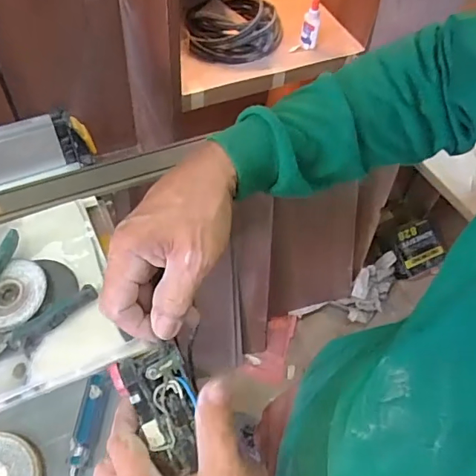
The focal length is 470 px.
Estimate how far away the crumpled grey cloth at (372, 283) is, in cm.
145.4
